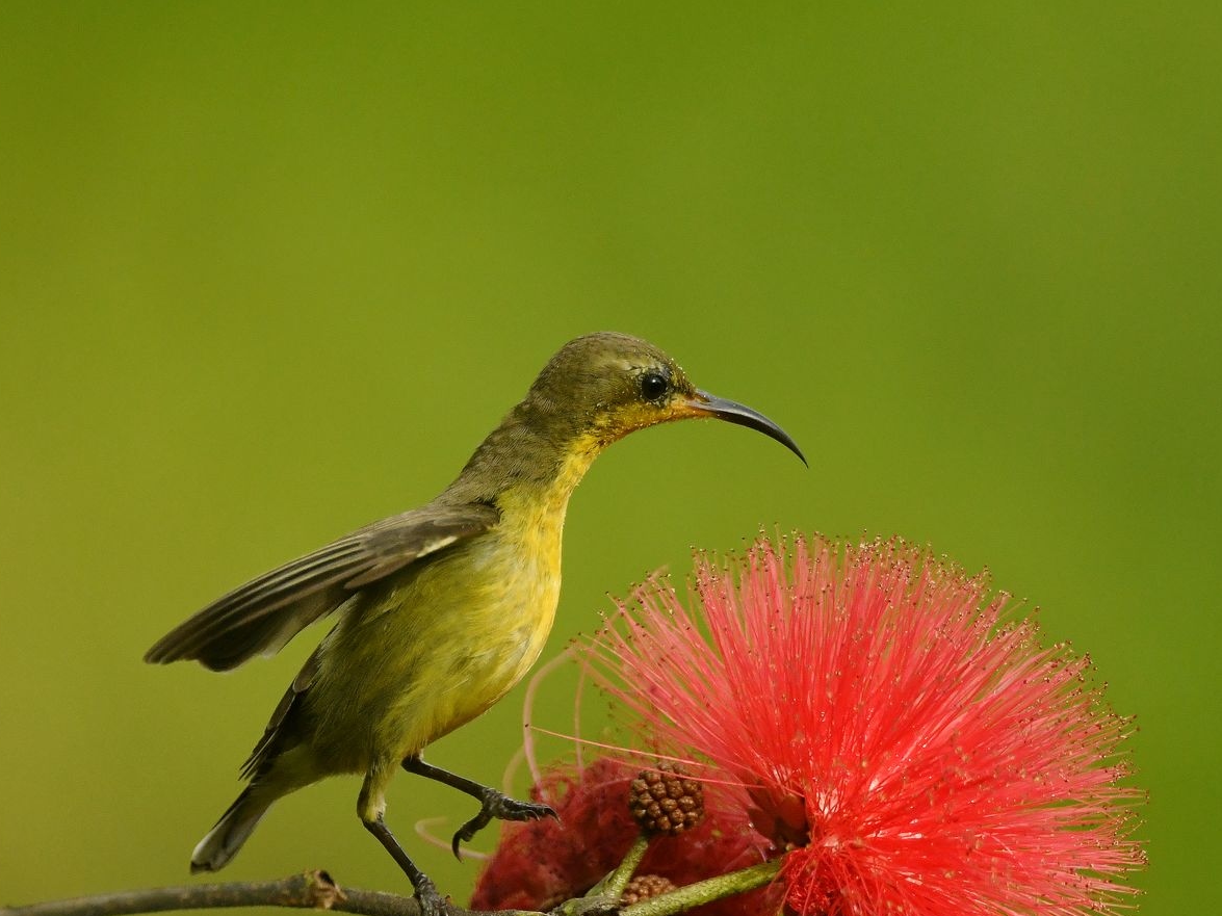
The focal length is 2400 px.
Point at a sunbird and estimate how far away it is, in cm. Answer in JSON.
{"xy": [437, 604], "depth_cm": 32.5}
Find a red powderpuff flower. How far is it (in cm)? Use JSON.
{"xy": [901, 778], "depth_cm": 30.1}
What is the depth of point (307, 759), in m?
0.328
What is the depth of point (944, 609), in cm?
30.0
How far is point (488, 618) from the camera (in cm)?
32.5
